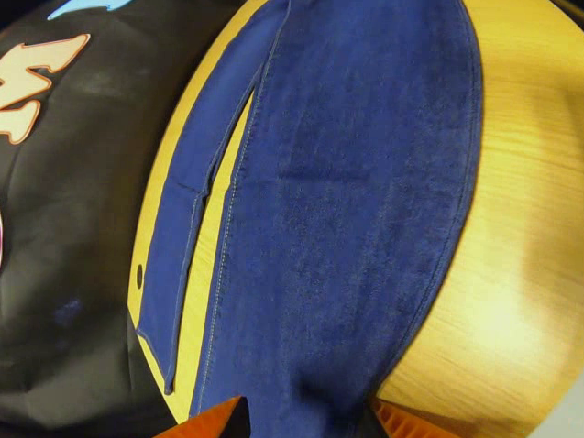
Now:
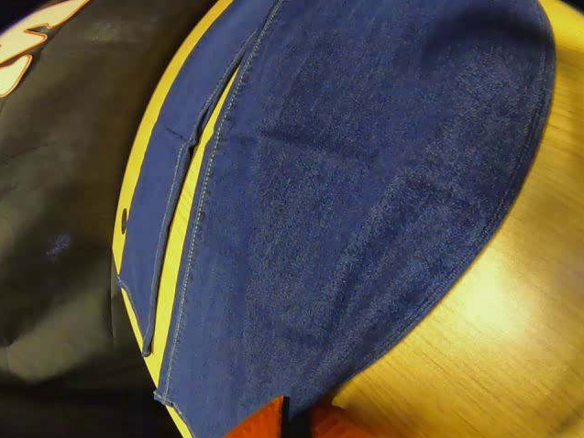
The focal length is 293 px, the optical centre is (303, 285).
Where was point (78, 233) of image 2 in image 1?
[91, 293]
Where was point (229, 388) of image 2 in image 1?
[256, 406]
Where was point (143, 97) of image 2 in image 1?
[149, 156]
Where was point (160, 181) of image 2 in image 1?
[177, 232]
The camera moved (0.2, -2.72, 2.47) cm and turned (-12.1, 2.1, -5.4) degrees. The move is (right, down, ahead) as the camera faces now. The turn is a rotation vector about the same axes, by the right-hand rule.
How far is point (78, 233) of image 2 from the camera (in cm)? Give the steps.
Match in image 1: (91, 293)
Lens distortion: too large to triangulate
Depth ~ 52.8 cm
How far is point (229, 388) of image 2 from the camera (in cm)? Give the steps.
Match in image 1: (256, 406)
Lens distortion: too large to triangulate
Depth ~ 19.0 cm
